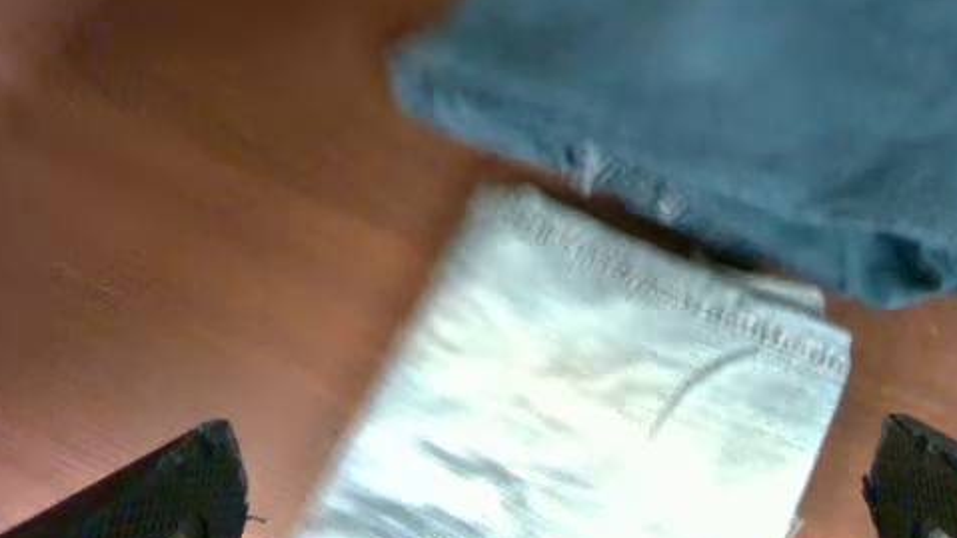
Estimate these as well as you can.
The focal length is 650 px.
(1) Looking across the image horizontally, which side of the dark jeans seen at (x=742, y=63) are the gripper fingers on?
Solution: Left
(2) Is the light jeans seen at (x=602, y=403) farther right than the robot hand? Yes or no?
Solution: Yes
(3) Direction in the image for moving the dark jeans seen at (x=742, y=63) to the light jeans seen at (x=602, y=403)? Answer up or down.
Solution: Down
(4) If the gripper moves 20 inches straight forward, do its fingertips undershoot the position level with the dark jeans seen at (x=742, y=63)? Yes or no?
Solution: No
